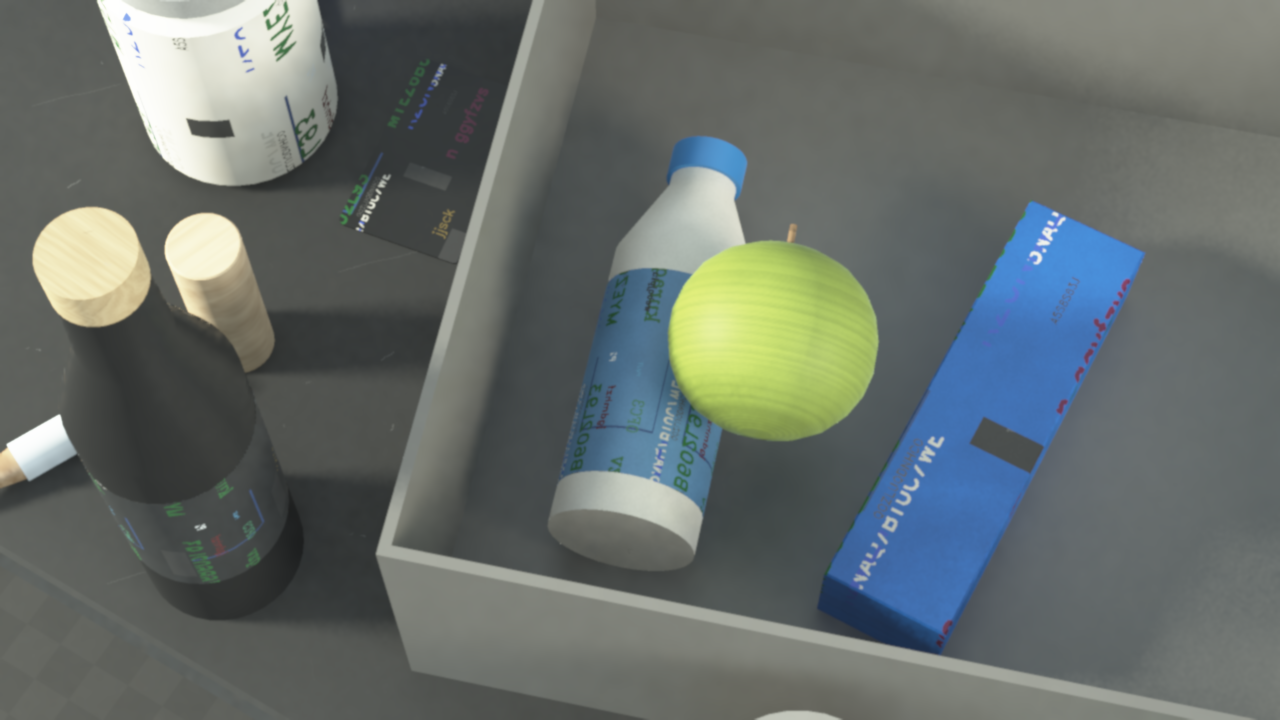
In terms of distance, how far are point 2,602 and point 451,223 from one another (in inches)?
29.66

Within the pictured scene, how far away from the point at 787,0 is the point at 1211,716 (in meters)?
0.35

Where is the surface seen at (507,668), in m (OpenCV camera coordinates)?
(-0.047, 0.110, 0.786)

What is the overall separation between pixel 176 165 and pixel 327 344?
10.1 centimetres

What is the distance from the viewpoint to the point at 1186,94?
2.943 feet

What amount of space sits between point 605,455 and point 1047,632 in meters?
0.18

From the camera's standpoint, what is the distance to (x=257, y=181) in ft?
2.94

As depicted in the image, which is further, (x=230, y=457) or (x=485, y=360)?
(x=485, y=360)

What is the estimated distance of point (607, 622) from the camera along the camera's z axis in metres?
0.72

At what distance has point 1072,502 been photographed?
33.04 inches

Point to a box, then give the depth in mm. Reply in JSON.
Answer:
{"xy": [979, 433], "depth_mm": 810}

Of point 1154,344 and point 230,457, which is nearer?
point 230,457

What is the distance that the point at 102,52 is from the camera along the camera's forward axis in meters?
0.93

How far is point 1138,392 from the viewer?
2.820 feet

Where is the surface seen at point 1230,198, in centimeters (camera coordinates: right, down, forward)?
(24.1, -6.6, 89.7)

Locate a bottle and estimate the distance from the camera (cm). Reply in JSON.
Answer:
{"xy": [167, 425], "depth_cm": 68.5}

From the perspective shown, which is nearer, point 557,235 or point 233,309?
point 233,309

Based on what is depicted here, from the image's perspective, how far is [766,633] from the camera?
2.277ft

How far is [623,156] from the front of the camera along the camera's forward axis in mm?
907
